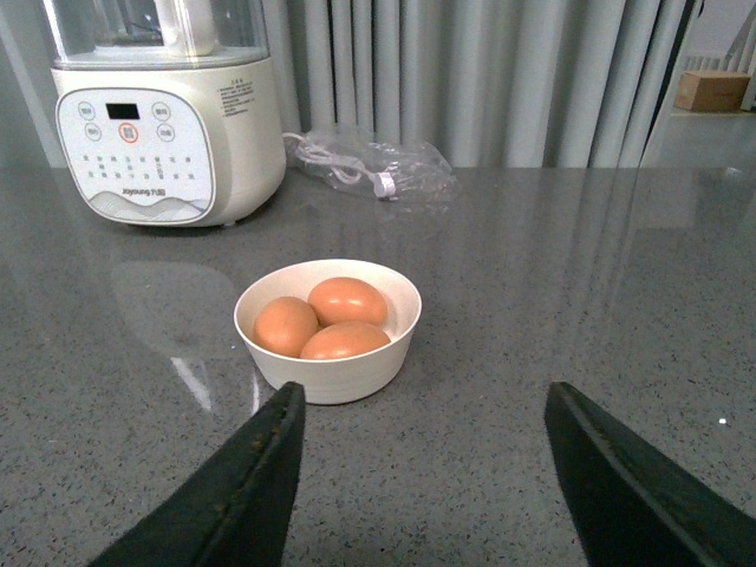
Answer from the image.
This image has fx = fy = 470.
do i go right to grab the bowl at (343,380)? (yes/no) No.
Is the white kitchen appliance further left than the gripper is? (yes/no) Yes.
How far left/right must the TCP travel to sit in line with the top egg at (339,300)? 35 mm left.
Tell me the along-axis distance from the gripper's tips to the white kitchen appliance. 366 mm.
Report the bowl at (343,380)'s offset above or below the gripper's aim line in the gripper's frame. 106 mm down.
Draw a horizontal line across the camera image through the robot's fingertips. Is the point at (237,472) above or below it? Below.
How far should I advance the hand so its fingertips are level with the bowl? 126 mm.
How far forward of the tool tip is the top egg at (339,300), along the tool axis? 193 mm.
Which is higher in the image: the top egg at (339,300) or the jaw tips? The top egg at (339,300).
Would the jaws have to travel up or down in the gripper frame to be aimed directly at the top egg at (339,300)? Down.
